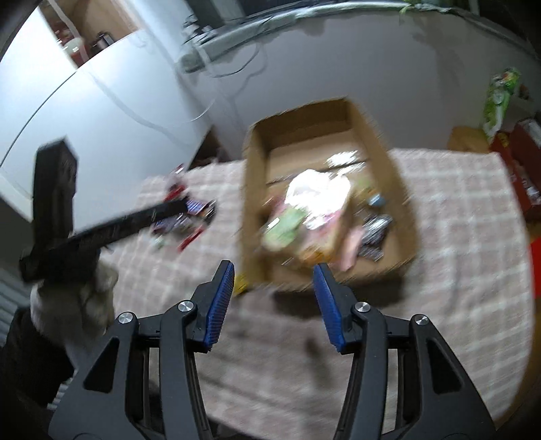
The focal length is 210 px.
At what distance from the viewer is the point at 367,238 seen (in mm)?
210

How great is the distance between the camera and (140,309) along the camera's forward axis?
28.4cm

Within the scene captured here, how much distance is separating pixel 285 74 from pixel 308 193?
1.742 feet

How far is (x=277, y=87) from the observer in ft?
1.975

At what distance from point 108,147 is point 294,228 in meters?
0.515

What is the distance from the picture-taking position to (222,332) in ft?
0.730

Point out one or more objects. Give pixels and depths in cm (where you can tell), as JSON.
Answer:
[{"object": "green packet", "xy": [284, 227], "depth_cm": 21.8}, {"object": "open cardboard box", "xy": [252, 190], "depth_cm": 26.5}, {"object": "green carton", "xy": [500, 98]}, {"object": "bread pack", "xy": [318, 200], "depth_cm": 22.2}]

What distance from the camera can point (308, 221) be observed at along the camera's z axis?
0.698 feet

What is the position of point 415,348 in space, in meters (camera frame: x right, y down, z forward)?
(0.052, 0.049, 0.050)

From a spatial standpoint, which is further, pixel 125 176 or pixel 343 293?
pixel 125 176

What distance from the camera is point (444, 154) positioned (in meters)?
0.228

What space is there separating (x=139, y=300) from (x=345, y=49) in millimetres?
780

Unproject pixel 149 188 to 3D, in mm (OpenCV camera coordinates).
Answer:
(-309, -64, 462)

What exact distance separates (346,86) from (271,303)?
2.098ft

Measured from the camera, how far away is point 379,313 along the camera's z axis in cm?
7.1

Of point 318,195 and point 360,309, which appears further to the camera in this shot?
point 318,195

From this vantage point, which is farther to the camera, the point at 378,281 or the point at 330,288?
the point at 378,281

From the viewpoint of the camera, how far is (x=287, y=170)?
1.024ft
